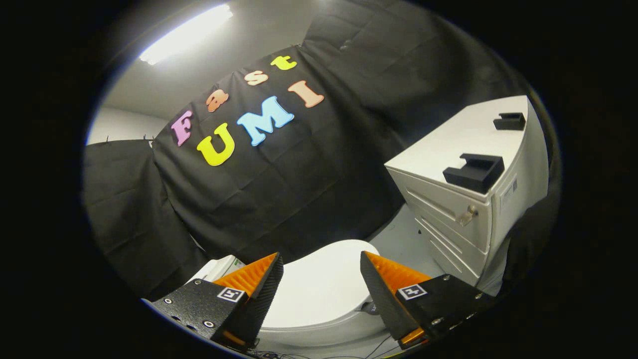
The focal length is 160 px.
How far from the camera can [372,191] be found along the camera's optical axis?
1.134m

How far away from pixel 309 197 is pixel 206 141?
0.953 metres

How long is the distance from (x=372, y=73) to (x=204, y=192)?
4.876 ft

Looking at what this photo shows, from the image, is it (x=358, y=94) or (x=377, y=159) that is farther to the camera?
(x=377, y=159)

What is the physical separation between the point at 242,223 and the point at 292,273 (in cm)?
74.1

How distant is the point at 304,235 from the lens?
1.065m

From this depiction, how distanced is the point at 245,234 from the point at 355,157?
0.998 metres

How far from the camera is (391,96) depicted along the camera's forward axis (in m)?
0.754

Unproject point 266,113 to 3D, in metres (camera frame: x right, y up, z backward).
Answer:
(-0.419, 0.597, -1.020)

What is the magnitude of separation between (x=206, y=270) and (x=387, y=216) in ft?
3.981

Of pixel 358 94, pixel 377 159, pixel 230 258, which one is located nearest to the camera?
pixel 230 258

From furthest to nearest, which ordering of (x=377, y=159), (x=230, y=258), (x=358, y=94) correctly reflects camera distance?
(x=377, y=159), (x=358, y=94), (x=230, y=258)

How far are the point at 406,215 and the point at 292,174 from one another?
0.865 m

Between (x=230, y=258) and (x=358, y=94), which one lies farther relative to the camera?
(x=358, y=94)

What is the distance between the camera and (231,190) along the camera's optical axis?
1010 mm

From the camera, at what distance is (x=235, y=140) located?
3.312ft

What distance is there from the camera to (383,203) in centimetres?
115.8

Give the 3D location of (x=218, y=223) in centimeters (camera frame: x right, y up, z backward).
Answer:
(-78.3, -31.3, -99.1)

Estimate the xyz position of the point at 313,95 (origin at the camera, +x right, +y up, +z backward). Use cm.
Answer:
(-8.4, 77.1, -104.5)

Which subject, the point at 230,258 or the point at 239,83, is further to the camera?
the point at 239,83

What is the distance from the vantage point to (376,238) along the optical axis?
3.439 feet

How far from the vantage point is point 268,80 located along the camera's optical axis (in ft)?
3.316

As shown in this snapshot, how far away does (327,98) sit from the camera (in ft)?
3.490
